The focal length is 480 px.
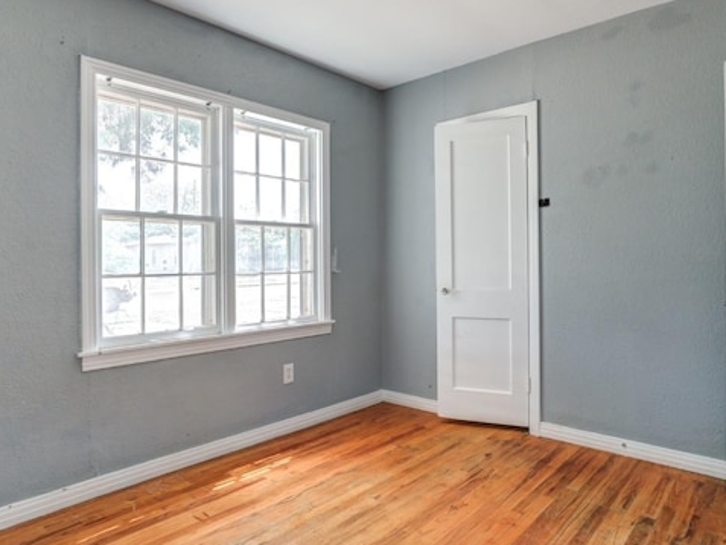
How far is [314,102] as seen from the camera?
3.58m

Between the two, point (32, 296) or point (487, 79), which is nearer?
point (32, 296)

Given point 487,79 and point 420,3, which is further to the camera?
point 487,79

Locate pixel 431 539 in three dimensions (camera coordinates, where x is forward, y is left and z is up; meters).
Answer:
(2.10, -0.30, -1.15)

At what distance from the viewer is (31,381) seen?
232 centimetres

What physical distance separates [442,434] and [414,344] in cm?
82

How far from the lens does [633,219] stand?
2853mm

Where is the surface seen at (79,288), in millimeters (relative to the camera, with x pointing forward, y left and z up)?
(2457, 1424, -78)

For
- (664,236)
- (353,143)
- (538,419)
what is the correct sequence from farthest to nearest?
(353,143), (538,419), (664,236)

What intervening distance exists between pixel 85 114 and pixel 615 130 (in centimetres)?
301

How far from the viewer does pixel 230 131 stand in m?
3.03

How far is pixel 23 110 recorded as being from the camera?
89.6 inches

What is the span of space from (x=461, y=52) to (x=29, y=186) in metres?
2.77

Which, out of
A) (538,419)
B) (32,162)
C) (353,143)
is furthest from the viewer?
(353,143)

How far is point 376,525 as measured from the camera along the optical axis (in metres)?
2.21

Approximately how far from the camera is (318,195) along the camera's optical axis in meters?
3.64

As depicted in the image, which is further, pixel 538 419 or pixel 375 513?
pixel 538 419

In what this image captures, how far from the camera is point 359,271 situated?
398 centimetres

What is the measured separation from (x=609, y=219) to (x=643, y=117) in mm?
627

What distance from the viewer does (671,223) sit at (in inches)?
107

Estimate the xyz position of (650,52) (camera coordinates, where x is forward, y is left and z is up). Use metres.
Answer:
(2.76, -1.70, 1.30)

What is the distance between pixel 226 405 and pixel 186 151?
159cm

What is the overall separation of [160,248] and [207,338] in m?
0.60
